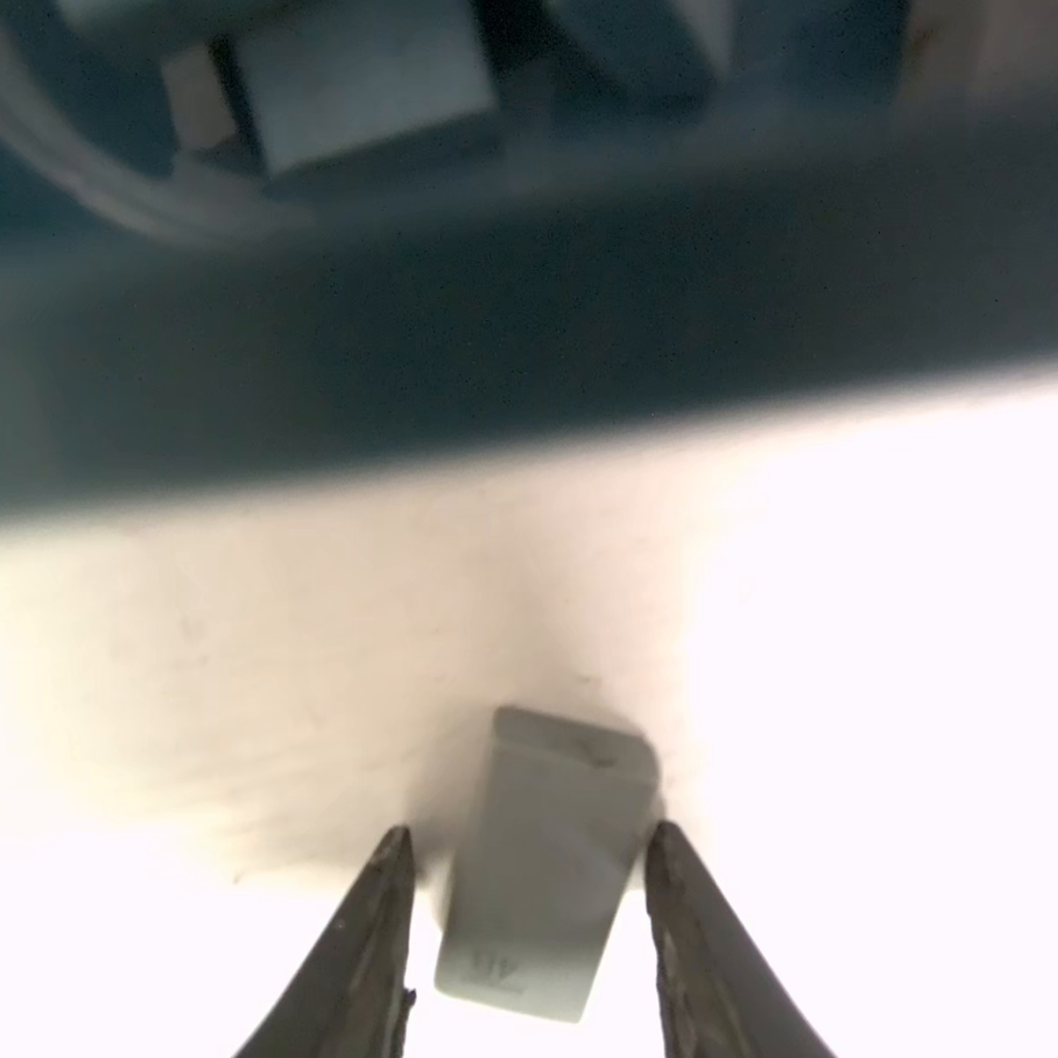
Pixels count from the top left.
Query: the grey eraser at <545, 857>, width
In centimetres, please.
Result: Something like 2.3 centimetres.
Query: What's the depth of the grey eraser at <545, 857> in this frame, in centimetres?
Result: I'd say 8.1 centimetres.
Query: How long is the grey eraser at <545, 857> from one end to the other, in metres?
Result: close to 0.043 metres
